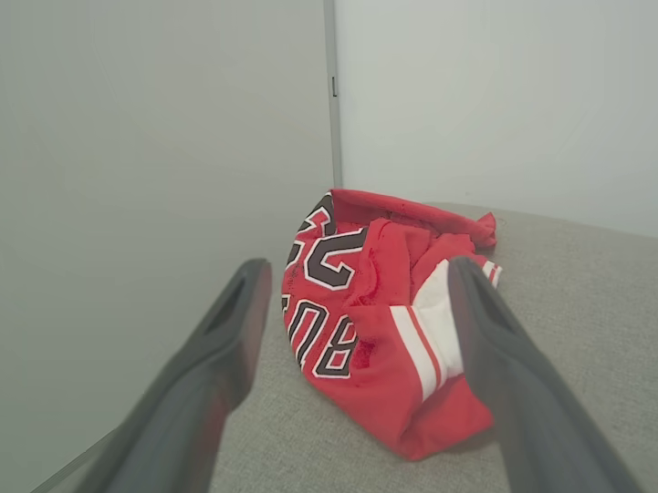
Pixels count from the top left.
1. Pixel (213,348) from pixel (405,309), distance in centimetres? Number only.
23.3
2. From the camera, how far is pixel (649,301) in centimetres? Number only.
34.0
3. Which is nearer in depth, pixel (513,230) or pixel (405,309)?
pixel (405,309)
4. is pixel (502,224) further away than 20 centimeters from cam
yes
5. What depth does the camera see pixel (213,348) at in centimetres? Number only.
8.1
